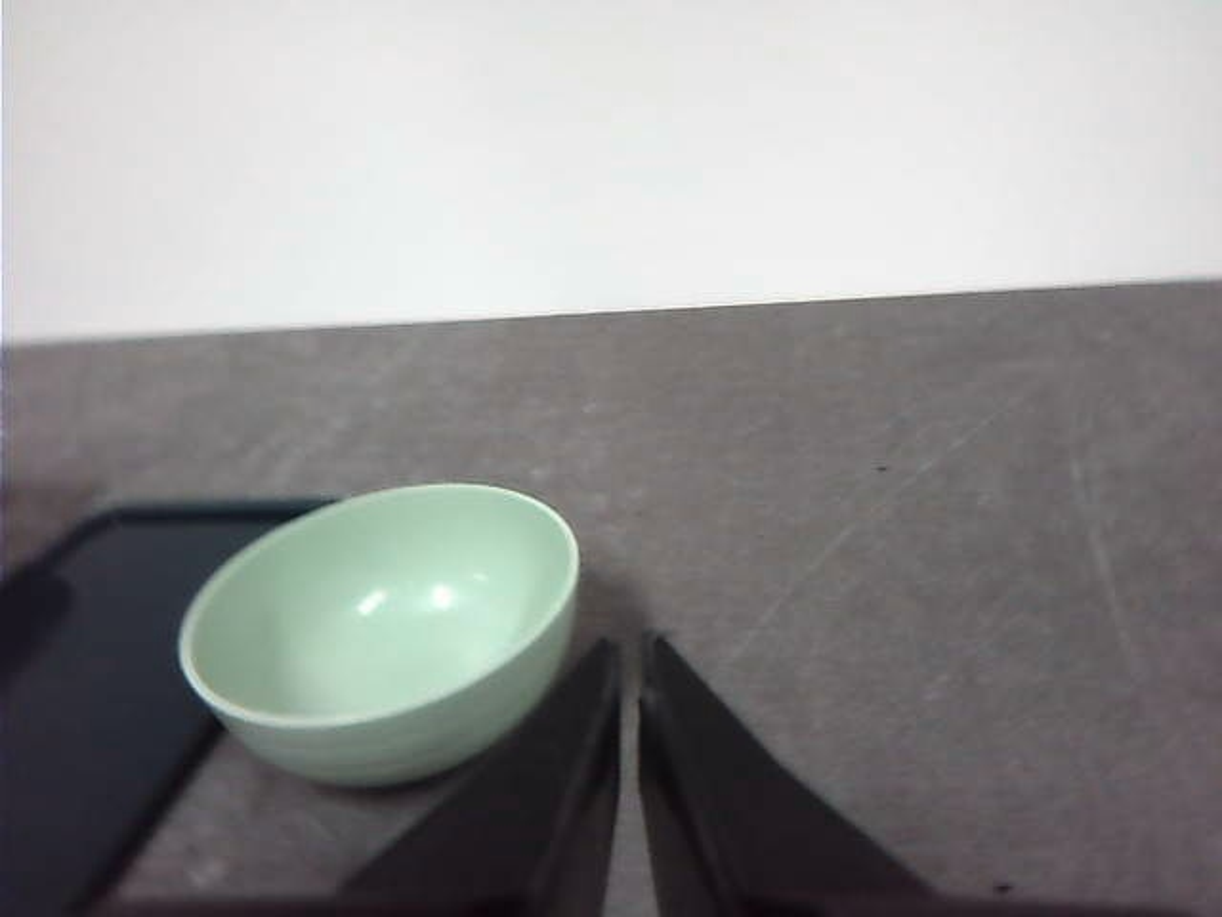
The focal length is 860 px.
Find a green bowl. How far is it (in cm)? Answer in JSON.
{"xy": [380, 627], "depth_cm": 36.6}
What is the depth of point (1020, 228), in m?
0.67
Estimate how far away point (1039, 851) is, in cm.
25.2
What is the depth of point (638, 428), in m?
0.53
